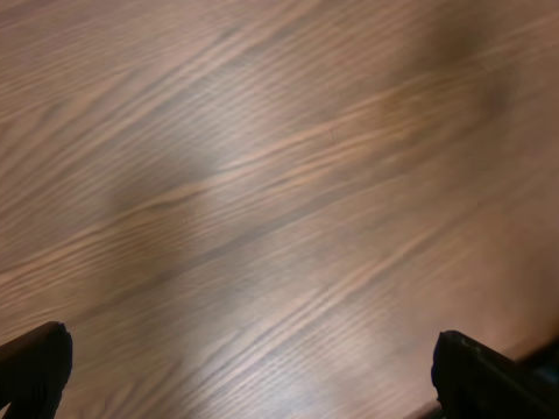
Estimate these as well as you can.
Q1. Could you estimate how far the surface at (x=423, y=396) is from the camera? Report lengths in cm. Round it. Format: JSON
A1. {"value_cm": 46}

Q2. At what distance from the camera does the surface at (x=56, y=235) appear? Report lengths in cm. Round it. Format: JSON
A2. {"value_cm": 35}

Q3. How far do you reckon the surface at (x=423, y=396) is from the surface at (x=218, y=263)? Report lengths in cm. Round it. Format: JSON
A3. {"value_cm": 30}

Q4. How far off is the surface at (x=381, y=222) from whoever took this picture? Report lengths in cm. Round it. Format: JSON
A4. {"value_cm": 42}

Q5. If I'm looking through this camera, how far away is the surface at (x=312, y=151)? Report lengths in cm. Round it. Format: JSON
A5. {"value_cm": 40}

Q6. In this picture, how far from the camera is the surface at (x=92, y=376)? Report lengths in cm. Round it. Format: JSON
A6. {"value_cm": 37}

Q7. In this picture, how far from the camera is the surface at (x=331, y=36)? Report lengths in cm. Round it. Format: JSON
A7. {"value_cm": 39}

